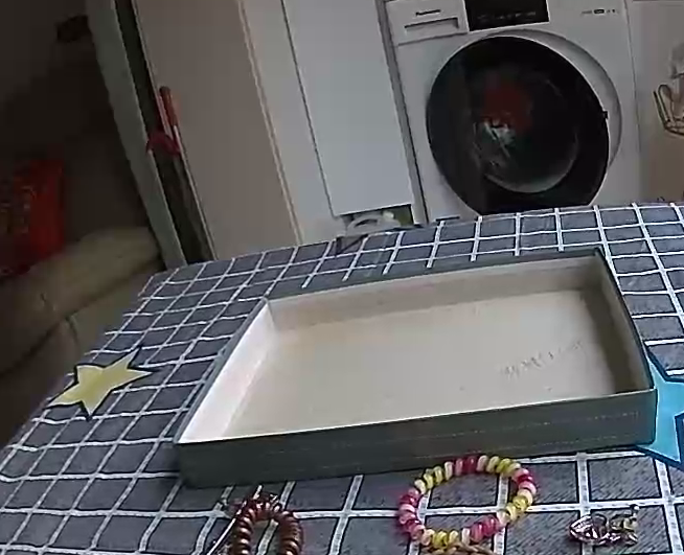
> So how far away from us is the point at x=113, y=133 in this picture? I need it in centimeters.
Roughly 174.0 cm from the viewpoint.
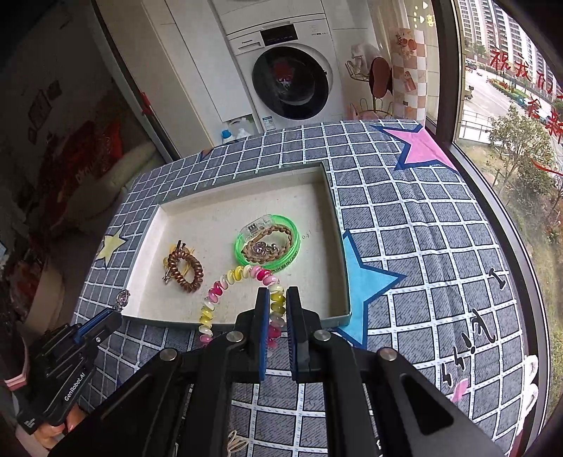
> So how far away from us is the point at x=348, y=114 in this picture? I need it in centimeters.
Roughly 120.0 cm from the viewpoint.
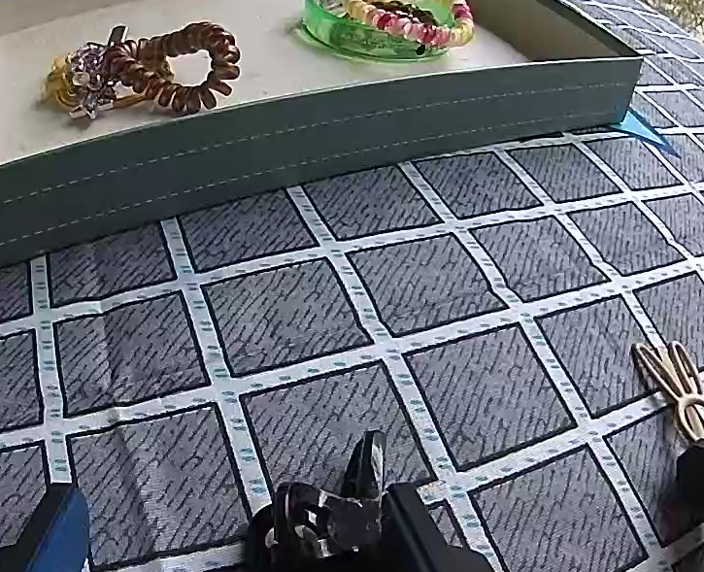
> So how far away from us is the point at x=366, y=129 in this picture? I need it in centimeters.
Roughly 19.5 cm from the viewpoint.
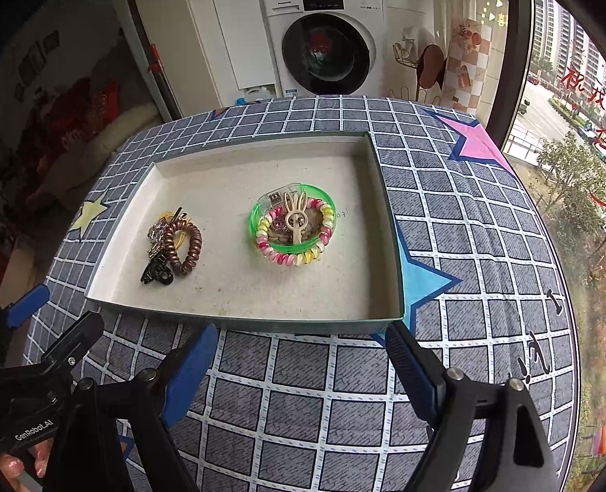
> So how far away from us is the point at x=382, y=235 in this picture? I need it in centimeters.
Roughly 19.7 cm from the viewpoint.
